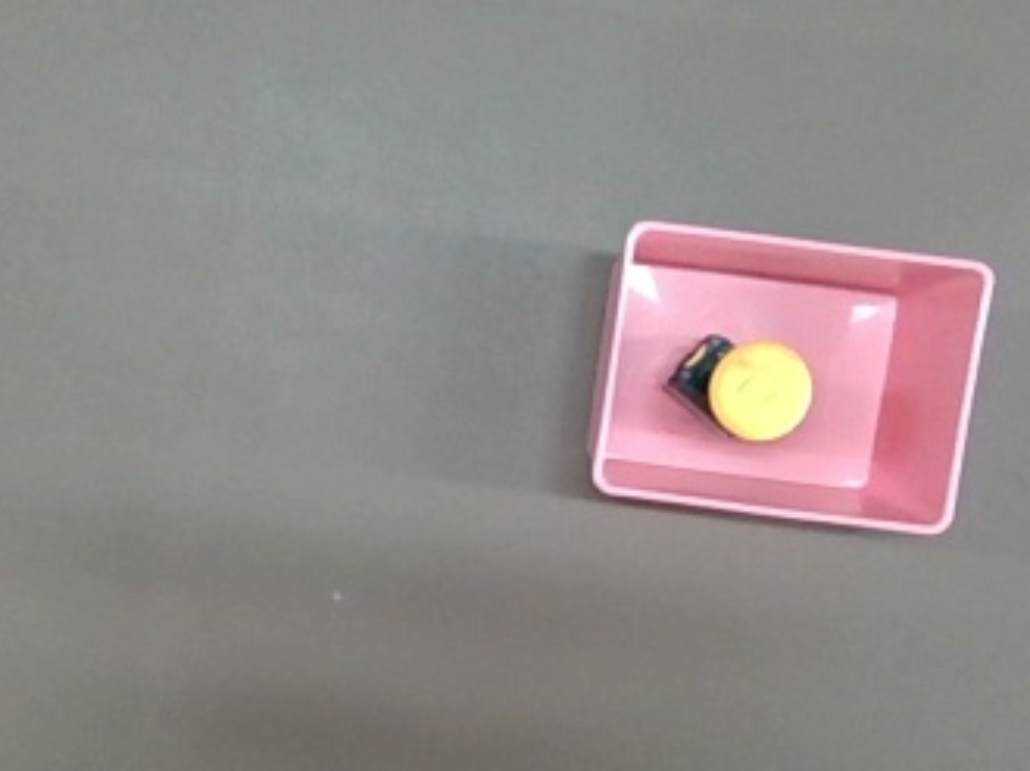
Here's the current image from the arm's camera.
I'm about to grab the yellow button near (756, 394). How wide is it in centimeters?
3.9 cm.
Any idea how far the yellow button near (756, 394) is from the pink bin near (881, 323) in centimeters?
11.4 cm.
